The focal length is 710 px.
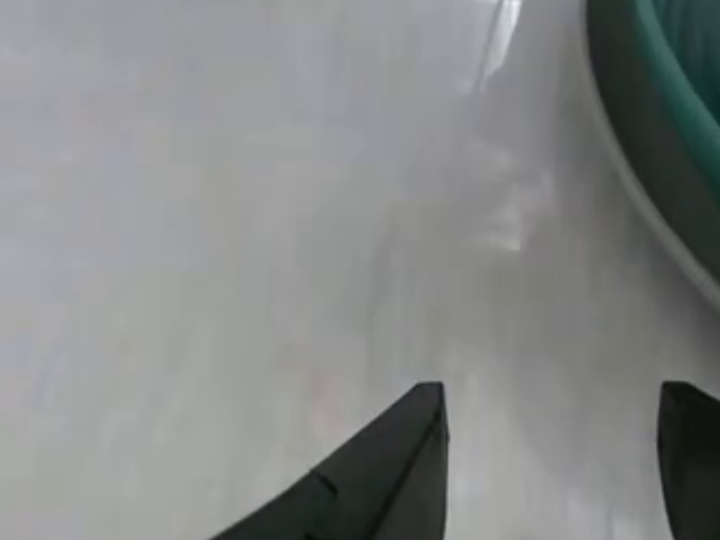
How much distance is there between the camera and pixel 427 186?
0.199 meters

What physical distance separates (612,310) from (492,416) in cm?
4.4

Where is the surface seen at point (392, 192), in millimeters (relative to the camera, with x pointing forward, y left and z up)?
(198, -10, 21)

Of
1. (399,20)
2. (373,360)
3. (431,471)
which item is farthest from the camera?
(399,20)

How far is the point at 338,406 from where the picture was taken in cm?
16.4

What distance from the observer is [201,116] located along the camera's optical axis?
0.702 ft

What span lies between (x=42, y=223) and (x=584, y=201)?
0.142m

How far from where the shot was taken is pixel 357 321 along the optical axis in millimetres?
176

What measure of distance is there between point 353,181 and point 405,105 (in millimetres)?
33

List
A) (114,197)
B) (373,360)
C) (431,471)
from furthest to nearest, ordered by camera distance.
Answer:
(114,197)
(373,360)
(431,471)

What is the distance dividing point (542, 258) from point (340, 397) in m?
0.065

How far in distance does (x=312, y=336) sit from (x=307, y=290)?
1.3 centimetres

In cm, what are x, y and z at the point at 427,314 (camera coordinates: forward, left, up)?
(17.7, -1.7, -1.1)

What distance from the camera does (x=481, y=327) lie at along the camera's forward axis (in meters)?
0.174

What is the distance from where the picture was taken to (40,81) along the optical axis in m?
0.222

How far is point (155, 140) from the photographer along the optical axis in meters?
0.209

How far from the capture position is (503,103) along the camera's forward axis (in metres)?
0.216

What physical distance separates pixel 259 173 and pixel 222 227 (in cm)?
2.0

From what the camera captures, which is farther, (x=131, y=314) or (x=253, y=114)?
(x=253, y=114)

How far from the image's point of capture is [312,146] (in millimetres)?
207

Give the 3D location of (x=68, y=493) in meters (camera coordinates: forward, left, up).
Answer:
(0.157, 0.060, -0.047)

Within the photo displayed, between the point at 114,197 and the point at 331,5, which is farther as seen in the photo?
the point at 331,5

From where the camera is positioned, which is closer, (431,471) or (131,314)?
(431,471)
